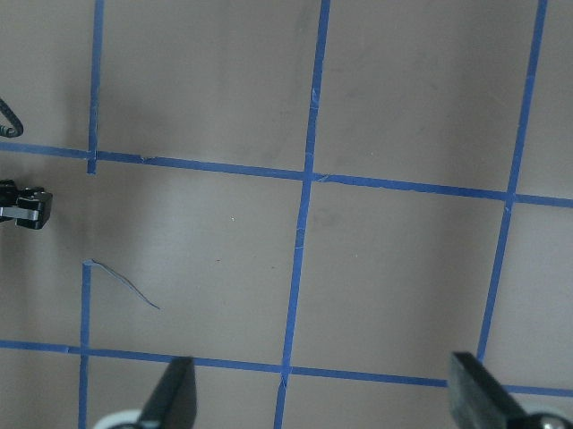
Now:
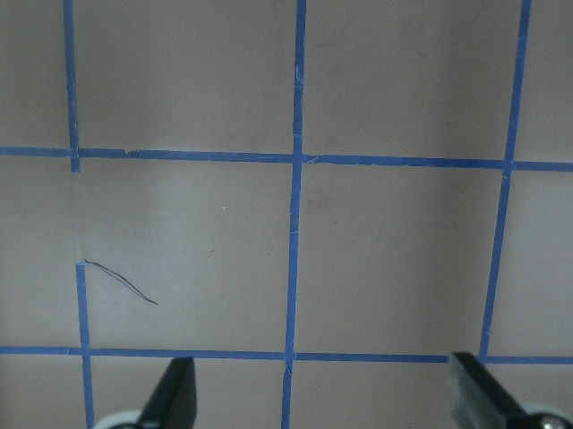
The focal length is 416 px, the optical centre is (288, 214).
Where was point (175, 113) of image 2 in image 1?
[192, 125]
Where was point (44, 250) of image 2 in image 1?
[53, 248]
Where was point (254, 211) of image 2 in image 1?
[262, 224]
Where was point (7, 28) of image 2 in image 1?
[38, 31]
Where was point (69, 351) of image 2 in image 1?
[68, 350]
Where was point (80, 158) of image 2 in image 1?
[97, 161]
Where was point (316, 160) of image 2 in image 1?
[325, 179]
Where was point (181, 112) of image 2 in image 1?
[199, 123]
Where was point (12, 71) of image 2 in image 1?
[39, 72]
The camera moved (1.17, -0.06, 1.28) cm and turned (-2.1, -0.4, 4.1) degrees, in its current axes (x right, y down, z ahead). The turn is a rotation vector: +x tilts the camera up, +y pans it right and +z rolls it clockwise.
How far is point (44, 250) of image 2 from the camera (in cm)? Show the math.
Match in image 1: (53, 248)
Lens distortion: small
Without the rotation = (53, 248) rotated by (2.1, 0.4, -4.1) degrees = (60, 249)
Shift in x = 60 - 44 = 16 px
Pixels from centre = 60 - 288 = -228 px
Depth = (focal length * move right - pixels from centre * move ahead) / shift = (416 * 1.17 - (-228) * 1.28) / 16 = (486.72 - (-291.84)) / 16 = 778.56 / 16 = 48.7 cm
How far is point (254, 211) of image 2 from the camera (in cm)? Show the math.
Match in image 1: (262, 224)
Lens distortion: small
Without the rotation = (262, 224) rotated by (2.1, 0.4, -4.1) degrees = (265, 210)
Shift in x = 265 - 254 = 11 px
Pixels from centre = 265 - 288 = -23 px
Depth = (focal length * move right - pixels from centre * move ahead) / shift = (416 * 1.17 - (-23) * 1.28) / 11 = (486.72 - (-29.44)) / 11 = 516.16 / 11 = 46.9 cm
